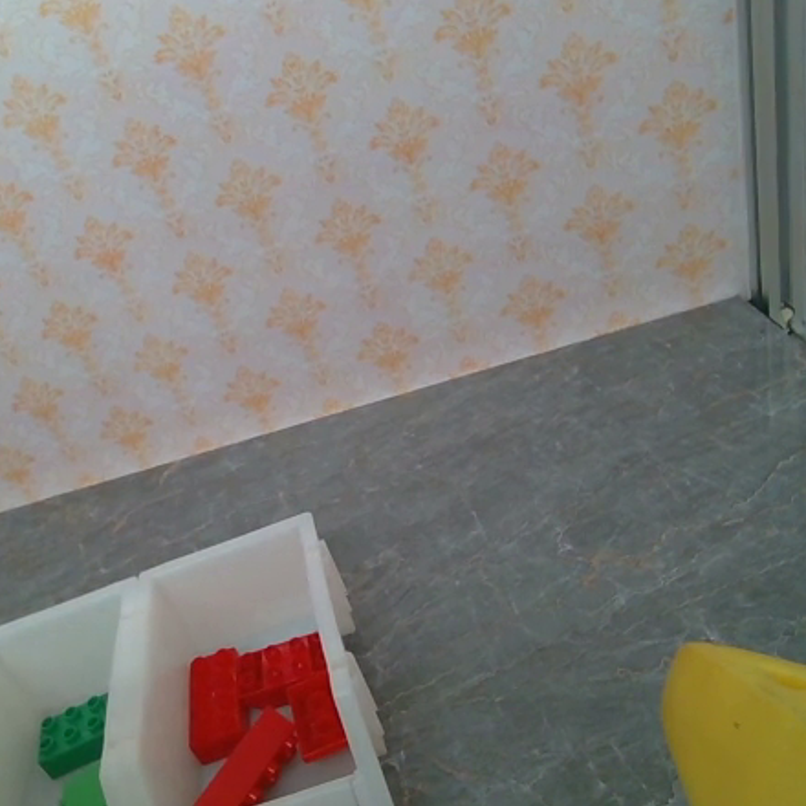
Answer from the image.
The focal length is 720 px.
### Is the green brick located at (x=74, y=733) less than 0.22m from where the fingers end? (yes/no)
no

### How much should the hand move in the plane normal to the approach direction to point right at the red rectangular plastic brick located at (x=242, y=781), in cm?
The gripper should go 3.2cm to the left and 26.1cm down.

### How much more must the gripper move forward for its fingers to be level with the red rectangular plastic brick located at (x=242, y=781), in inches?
Around 7.0in forward.

